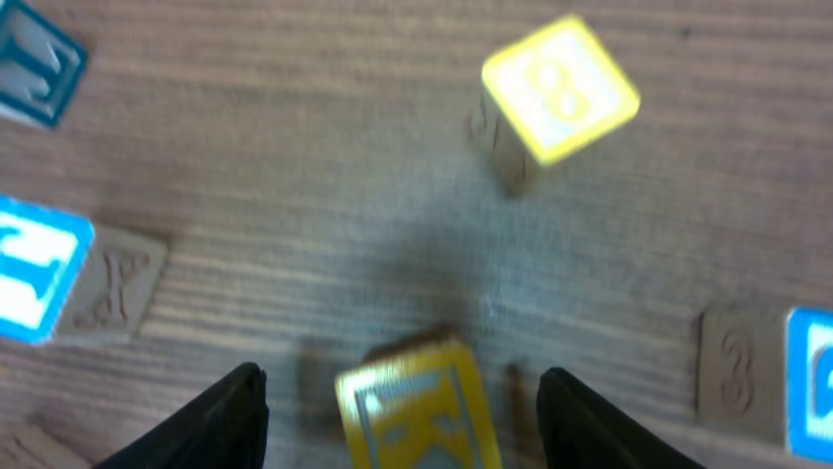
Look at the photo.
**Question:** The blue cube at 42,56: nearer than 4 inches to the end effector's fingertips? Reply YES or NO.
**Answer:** NO

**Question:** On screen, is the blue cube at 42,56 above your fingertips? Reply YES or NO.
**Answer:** YES

